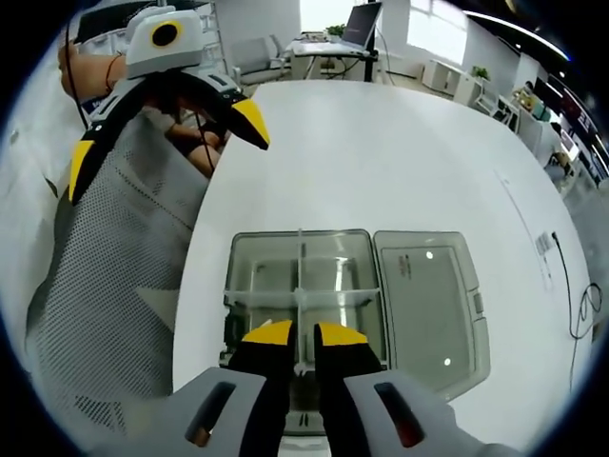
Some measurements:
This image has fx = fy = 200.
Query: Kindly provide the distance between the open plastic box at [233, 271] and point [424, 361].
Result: 178 millimeters
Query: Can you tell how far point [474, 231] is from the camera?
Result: 212 millimeters
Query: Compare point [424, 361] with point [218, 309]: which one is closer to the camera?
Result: Point [424, 361]
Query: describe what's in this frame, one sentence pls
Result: A wrist or gripper camera looks down a white table at an open clear plastic box with dividers, with yellow-tipped gripper fingers in front, a second similar gripper at upper left, and an office-like room behind.
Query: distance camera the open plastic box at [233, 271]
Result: 153 millimeters
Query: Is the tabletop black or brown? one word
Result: White
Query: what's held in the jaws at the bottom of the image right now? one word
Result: Nothing
